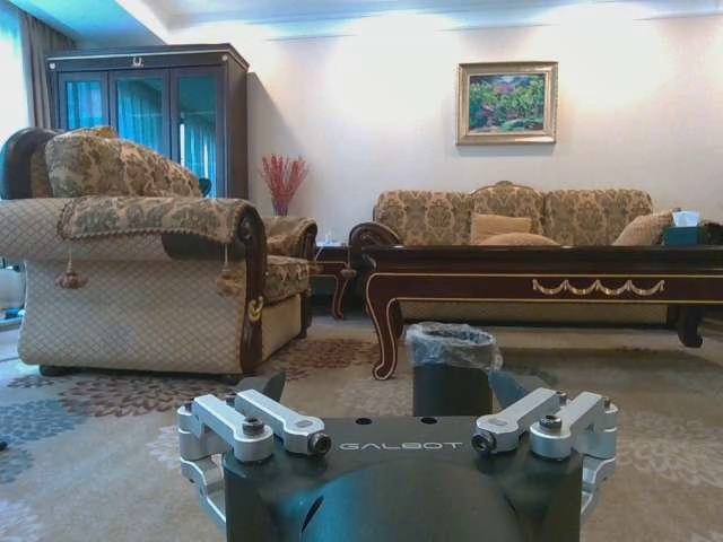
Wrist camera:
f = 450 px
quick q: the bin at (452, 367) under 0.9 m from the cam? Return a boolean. False
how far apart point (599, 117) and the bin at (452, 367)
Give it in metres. 3.366 m.
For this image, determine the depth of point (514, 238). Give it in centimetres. 289.1 cm.
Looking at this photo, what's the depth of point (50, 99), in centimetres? 374.5 cm.
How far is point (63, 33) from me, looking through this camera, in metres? 3.854 m.
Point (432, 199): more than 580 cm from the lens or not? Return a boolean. False
